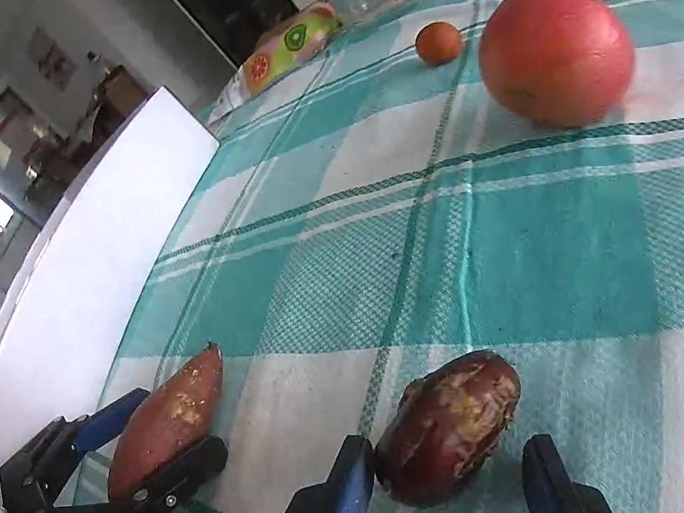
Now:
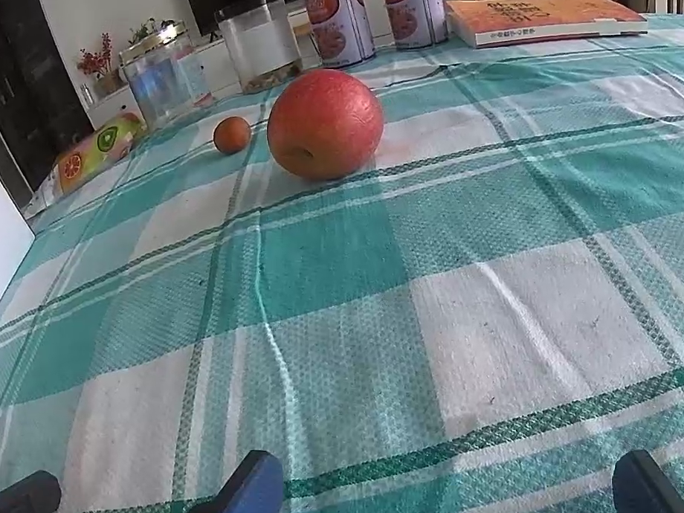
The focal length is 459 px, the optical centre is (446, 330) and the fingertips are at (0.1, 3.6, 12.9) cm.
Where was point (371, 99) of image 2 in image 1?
[618, 29]
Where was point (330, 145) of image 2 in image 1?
[566, 93]
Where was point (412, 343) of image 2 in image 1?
[647, 439]
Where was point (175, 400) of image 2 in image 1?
[348, 424]
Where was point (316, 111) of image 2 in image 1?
[547, 47]
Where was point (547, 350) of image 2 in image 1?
out of view
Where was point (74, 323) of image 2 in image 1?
[250, 268]
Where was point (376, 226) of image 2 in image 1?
[624, 219]
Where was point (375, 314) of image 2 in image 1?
[609, 376]
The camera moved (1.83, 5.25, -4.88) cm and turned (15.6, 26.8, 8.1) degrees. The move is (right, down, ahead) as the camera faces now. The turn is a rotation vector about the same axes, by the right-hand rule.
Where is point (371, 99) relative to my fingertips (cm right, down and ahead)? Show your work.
Same point in image 1: (618, 29)
Lens distortion: too large to triangulate
Estimated depth ≈ 23.0 cm
Right of the camera ≈ -4.2 cm
Down from the camera ≈ -12.9 cm
Offset = (right, down, depth) − fingertips = (-4.2, -12.9, 23.0) − (0.1, 3.6, 12.9) = (-4.3, -16.5, 10.1) cm
Between the fingers? no
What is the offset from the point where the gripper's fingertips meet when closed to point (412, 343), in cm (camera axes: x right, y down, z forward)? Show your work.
Same point in image 1: (647, 439)
Lens distortion: noticeable, but triangulation still works here
Corrected for the turn = (647, 439) rotated by (-15.6, -26.8, -8.1) degrees = (450, 551)
Parallax in y = 551 − 343 = 208 px
Pixels from centre = 551 − 330 = 221 px
Depth = (focal length × move down − pixels from centre × move ahead) / parallax = (459 × 5.25 − 221 × (-4.88)) / 208 = (2409.75 − (-1078.48)) / 208 = 3488.23 / 208 = 16.8 cm
Right of the camera = (x − centre x) × depth / focal length = (412 − 446) × 16.8 / 459 = -1.2 cm
Down from the camera = (y − centre y) × depth / focal length = (343 − 330) × 16.8 / 459 = 0.5 cm
Offset = (right, down, depth) − fingertips = (-1.2, 0.5, 16.8) − (0.1, 3.6, 12.9) = (-1.3, -3.1, 3.9) cm
Between the fingers? no
